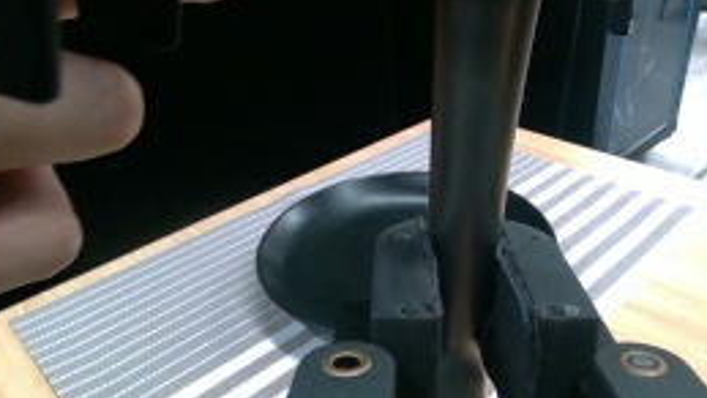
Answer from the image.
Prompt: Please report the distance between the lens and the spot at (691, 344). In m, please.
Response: About 0.337 m.

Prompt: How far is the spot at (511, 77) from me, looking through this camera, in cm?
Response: About 7.6 cm.

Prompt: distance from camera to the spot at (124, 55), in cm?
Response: About 112.2 cm.

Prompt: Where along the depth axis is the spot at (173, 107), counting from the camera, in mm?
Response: About 1210 mm.

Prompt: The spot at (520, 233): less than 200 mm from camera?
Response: Yep.

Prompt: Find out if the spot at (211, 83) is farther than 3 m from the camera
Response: Nope.

